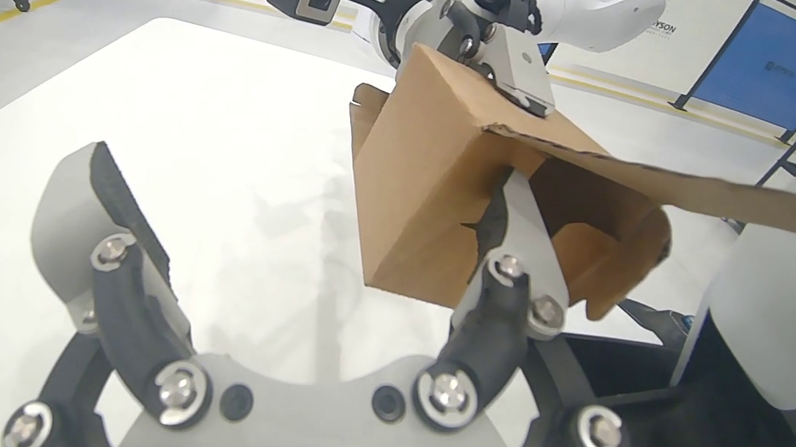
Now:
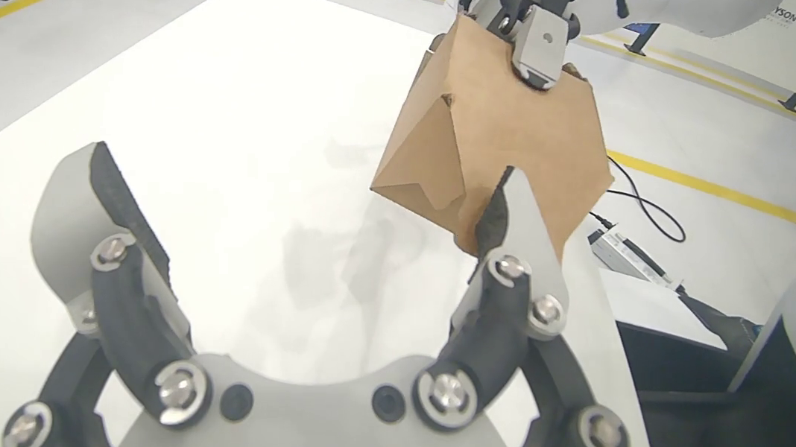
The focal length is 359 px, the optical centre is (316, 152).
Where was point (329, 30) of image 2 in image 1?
[249, 67]
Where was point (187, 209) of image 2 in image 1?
hidden
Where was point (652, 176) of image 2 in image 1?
hidden
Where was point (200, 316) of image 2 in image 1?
hidden
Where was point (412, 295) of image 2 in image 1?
[349, 357]
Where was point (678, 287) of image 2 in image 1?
hidden
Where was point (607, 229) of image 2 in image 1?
hidden
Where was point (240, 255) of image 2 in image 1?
hidden
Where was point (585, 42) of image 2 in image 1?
hidden
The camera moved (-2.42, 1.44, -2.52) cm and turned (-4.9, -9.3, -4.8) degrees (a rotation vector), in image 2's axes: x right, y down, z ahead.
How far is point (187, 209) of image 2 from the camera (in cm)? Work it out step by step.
Same point in image 1: hidden, so can't triangulate
Depth ≈ 30.8 cm
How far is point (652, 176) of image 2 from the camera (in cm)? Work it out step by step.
Same point in image 1: hidden, so can't triangulate
Depth ≈ 156.8 cm
